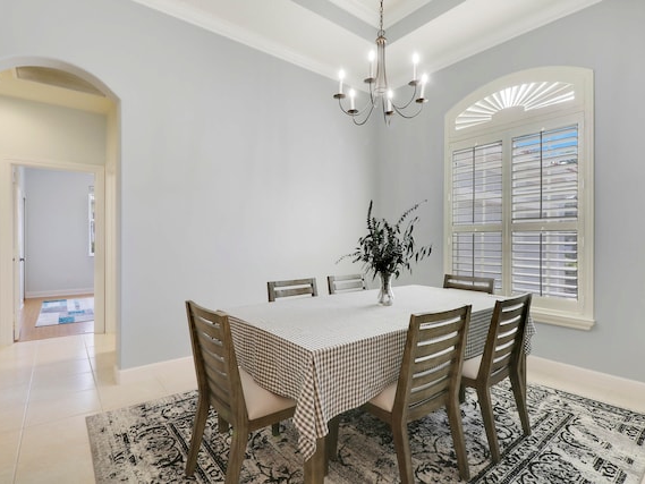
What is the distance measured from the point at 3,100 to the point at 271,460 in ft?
16.2

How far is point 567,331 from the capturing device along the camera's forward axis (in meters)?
3.02

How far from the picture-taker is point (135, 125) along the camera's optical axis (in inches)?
114

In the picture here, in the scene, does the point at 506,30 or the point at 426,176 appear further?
the point at 426,176

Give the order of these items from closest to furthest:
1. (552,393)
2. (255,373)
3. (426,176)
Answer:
1. (255,373)
2. (552,393)
3. (426,176)

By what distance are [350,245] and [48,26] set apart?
3.47m

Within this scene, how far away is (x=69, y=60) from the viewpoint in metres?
2.63

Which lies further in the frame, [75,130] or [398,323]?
[75,130]

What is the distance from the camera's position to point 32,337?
14.1 feet

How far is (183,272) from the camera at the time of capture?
3162 millimetres

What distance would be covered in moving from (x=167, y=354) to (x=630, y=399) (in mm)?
3741

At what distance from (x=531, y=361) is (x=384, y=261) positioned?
80.7 inches

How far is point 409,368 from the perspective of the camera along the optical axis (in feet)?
4.94

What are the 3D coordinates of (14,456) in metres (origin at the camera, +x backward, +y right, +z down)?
(-1.93, -1.71, 1.19)

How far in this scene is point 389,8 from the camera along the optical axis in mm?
3509

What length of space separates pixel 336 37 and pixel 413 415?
3513 millimetres

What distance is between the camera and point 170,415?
239cm

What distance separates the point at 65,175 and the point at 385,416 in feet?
27.7

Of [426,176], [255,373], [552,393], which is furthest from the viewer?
[426,176]

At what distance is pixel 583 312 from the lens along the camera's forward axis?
2917 millimetres

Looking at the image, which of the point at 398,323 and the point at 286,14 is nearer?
the point at 398,323

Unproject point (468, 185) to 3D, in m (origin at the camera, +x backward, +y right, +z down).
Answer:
(-3.70, 1.54, -0.60)

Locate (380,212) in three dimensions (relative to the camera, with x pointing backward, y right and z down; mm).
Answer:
(-4734, 782, -399)
